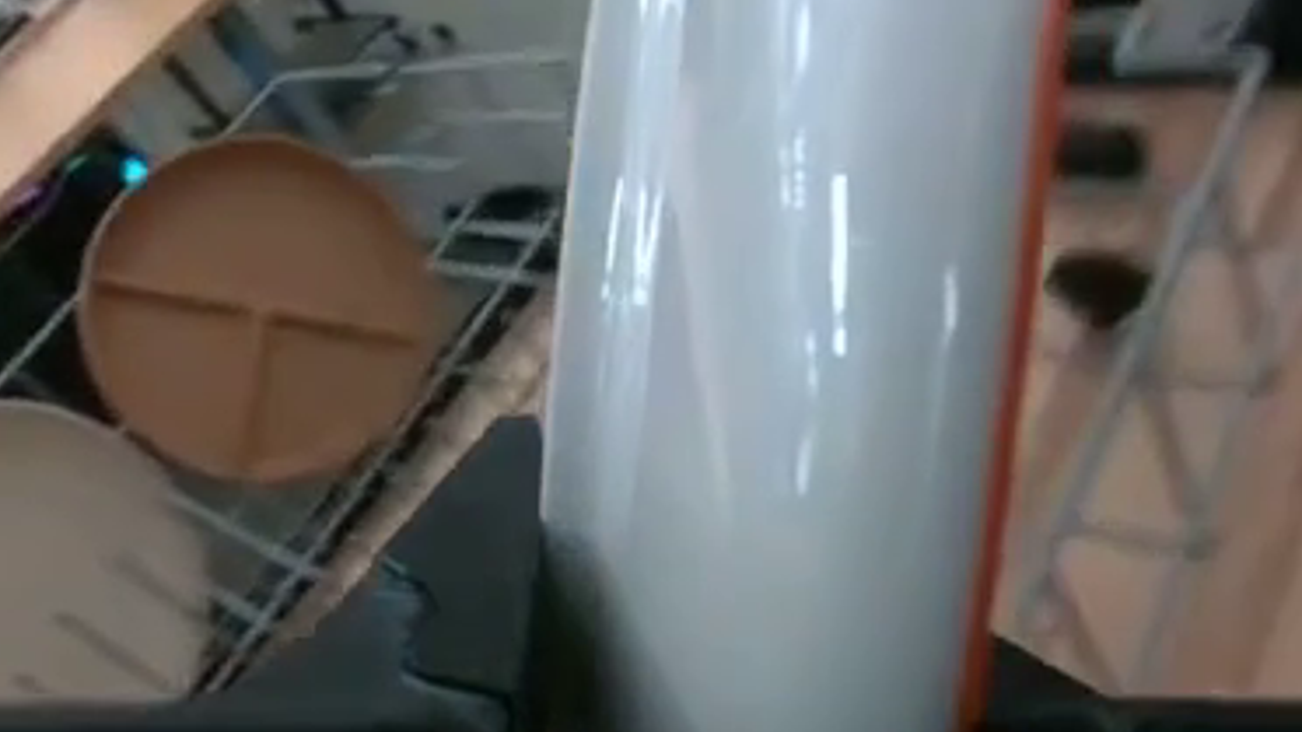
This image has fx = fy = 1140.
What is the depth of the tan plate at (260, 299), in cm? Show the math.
Real size: about 17.5 cm
Edges: (127, 426), (388, 202)
Size in the image = sqrt((388 - 127)^2 + (426 - 202)^2) = 344 px
Distance = focal length * real size / size in the image = 1140 * 17.5 / 344 = 58.0 cm
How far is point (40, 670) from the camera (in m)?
0.514
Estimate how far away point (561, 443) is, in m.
0.087
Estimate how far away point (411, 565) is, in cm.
7.4
